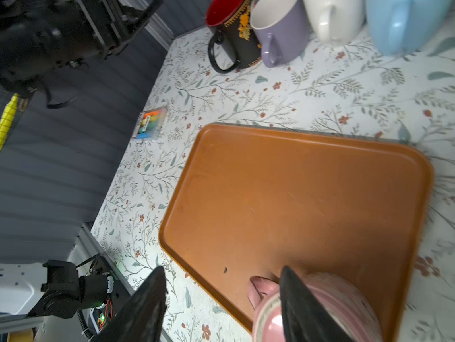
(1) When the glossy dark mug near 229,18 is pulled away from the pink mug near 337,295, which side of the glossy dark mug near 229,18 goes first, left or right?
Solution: left
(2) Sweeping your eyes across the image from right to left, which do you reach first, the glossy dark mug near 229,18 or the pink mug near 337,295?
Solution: the pink mug
